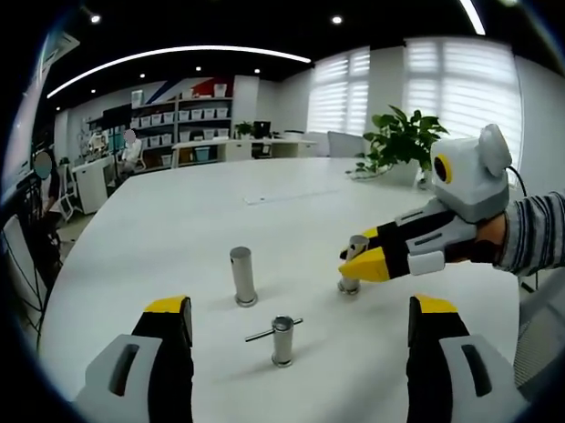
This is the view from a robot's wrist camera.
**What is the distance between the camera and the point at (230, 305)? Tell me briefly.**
The camera is 186 millimeters from the point at (230, 305).

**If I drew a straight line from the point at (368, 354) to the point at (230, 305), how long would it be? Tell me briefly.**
I'd say 149 millimeters.

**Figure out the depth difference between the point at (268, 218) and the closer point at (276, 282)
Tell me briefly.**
Close to 158 millimeters.

